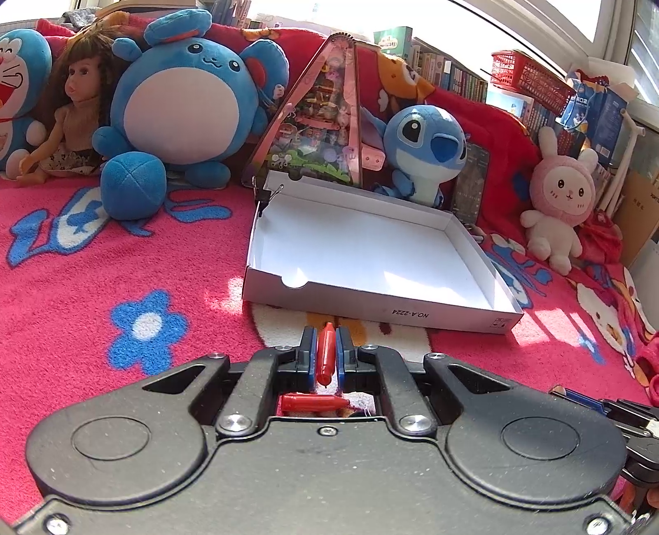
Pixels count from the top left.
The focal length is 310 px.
Ranking point (127, 323) and point (553, 363) by depth, the farther comes out as point (553, 363).
Between point (436, 49) and point (213, 247), the object deeper in the scene is point (436, 49).
The camera sees point (394, 501) at a depth of 38 millimetres.
The camera sees point (103, 450) at a depth of 40 millimetres.
The depth of point (410, 115) is 418 millimetres.
The distance of point (127, 323) from point (410, 115) is about 445 millimetres.
